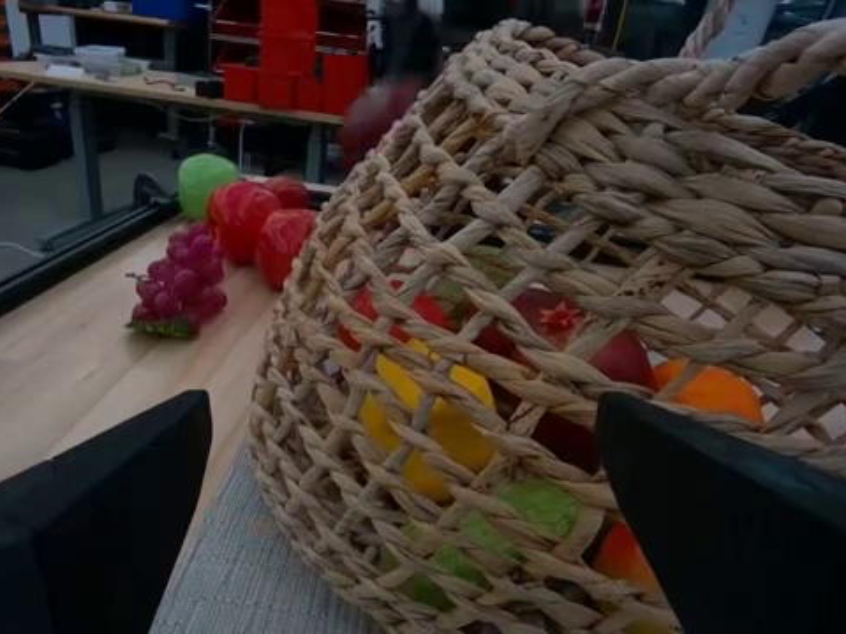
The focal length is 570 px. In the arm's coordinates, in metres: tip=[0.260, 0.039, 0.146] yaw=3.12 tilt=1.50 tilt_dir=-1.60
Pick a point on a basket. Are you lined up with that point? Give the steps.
Basket: pixel (723, 247)
Where the gripper would land if it went straight down: below the image
Error right in the image ~ 0.069 m
Error up in the image ~ 0.034 m
Image right, in the arm's axes = (cos(yaw), sin(yaw)) = (cos(3.12), sin(3.12)) = (-1.000, 0.022)
Image up, in the arm's axes = (-sin(yaw), cos(yaw)) = (-0.022, -1.000)
Move = error right * image right + error up * image up = 0.069 * (-1.000, 0.022) + 0.034 * (-0.022, -1.000) = (-0.070, -0.032) m
New position = tip + move = (0.260, 0.039) + (-0.070, -0.032) = (0.190, 0.007) m
Length of the move = sqrt((-0.070)**2 + (-0.032)**2) = 0.077 m
Lined up (within 0.02 m)? 0.077 >= 0.02, so no
